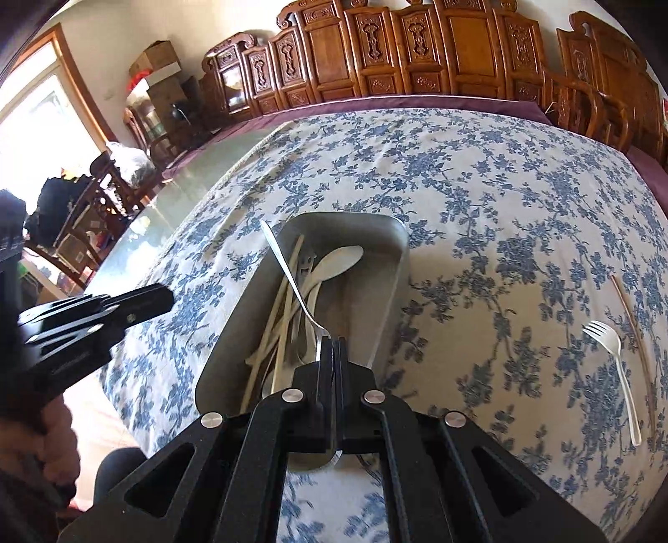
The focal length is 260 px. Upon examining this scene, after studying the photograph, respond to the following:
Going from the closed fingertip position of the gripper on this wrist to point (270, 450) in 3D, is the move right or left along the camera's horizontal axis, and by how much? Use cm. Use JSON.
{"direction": "left", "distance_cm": 1.7}

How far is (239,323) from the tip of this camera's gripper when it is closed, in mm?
110

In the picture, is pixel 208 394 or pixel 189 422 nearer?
pixel 208 394

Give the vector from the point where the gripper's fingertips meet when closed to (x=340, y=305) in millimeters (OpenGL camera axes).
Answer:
(6, 15, -110)

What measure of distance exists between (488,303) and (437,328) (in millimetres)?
54

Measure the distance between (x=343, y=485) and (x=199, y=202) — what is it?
0.549 meters

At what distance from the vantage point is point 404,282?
8.19 inches

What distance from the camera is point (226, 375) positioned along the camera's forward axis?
0.192m

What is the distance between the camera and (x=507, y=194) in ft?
0.856

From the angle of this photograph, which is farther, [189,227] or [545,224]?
[189,227]

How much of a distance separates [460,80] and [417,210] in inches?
41.33

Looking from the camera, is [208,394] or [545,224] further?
[545,224]

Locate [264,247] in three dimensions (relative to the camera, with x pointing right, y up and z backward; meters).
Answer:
(-0.088, 0.045, -0.321)

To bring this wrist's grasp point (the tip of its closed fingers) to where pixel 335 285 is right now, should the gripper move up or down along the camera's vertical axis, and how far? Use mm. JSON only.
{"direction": "up", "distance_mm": 33}

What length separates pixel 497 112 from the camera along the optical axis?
0.645 m

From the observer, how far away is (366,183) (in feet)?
1.126

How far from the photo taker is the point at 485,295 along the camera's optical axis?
0.202m

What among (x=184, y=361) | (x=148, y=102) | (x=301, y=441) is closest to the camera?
(x=301, y=441)

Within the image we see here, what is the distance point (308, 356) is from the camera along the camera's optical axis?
205 mm

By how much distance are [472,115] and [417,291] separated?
0.492 m

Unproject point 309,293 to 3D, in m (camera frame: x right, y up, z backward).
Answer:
(-0.020, -0.010, -0.227)

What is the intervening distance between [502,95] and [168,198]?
4.437 feet

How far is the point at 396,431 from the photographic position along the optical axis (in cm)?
6.1

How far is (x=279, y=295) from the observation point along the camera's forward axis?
9.34 inches

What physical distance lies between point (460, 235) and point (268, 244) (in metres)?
0.231

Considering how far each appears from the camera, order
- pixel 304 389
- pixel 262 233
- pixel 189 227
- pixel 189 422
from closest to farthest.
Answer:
pixel 304 389 → pixel 189 422 → pixel 262 233 → pixel 189 227

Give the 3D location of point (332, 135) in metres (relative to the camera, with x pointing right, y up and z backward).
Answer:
(0.000, 0.314, -0.490)
